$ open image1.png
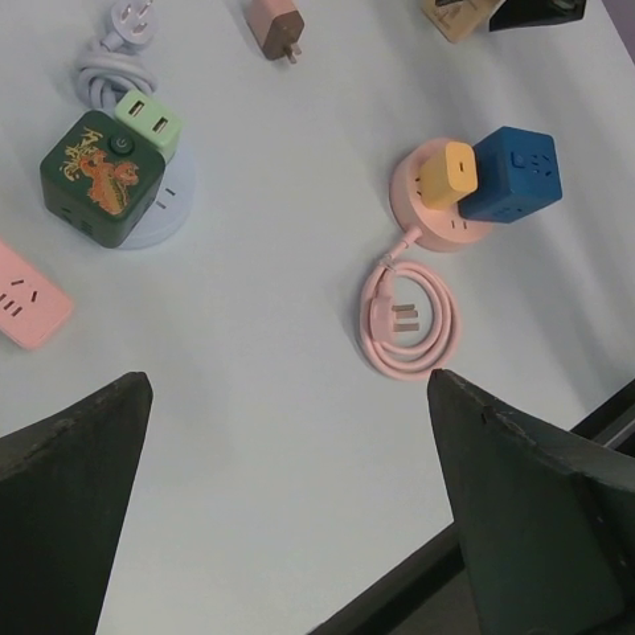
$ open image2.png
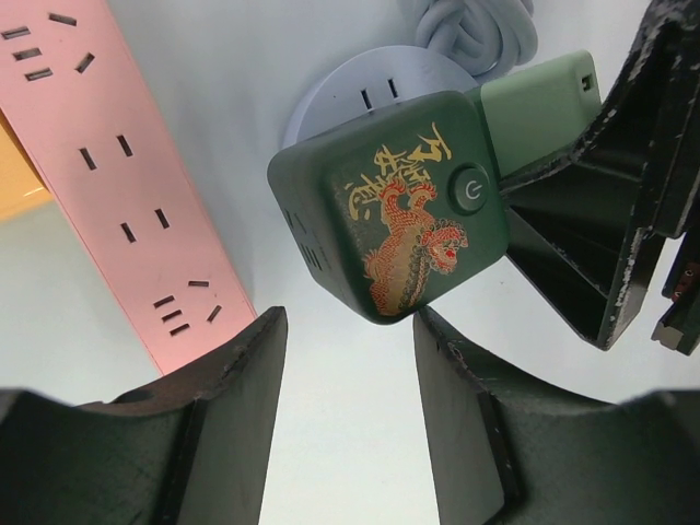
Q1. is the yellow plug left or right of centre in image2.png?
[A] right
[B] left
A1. B

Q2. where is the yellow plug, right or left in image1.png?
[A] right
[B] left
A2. A

